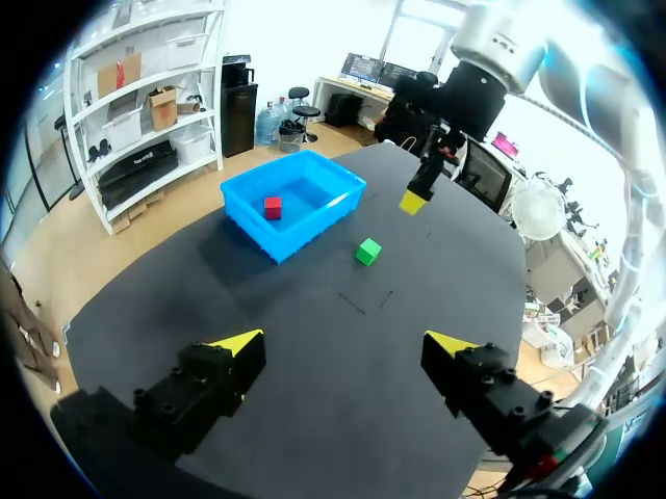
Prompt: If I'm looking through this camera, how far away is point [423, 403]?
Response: 24.6 centimetres

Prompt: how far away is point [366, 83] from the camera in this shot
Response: 224.8 centimetres

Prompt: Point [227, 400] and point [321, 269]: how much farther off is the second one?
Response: 29.1 centimetres

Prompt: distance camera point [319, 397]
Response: 23.0 centimetres

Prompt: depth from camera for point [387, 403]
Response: 24.0 centimetres

